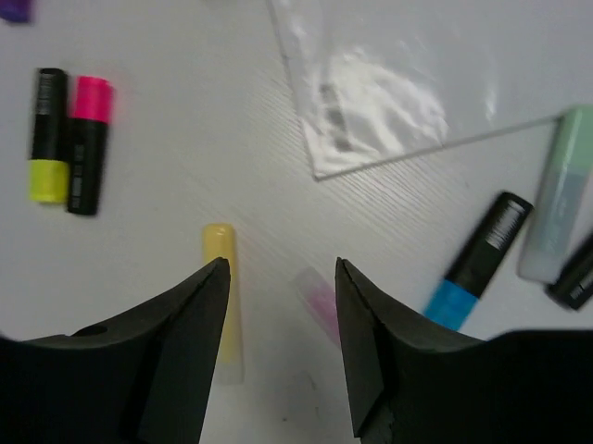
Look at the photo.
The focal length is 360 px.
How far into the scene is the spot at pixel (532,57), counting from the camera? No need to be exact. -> Roughly 25 cm
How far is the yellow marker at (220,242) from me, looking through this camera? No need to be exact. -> Roughly 26 cm
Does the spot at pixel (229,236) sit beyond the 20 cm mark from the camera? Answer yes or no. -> Yes
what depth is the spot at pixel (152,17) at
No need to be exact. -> Roughly 28 cm
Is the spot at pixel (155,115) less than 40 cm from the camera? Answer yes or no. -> Yes
